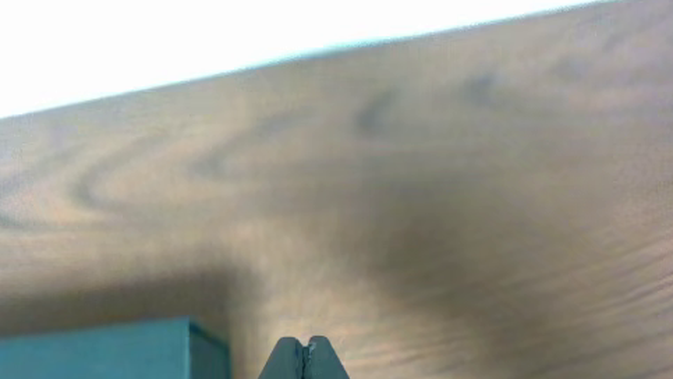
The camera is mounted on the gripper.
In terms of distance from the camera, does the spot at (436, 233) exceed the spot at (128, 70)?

No.

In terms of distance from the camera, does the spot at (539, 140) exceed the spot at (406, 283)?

Yes.

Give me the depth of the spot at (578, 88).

About 40.1 cm.

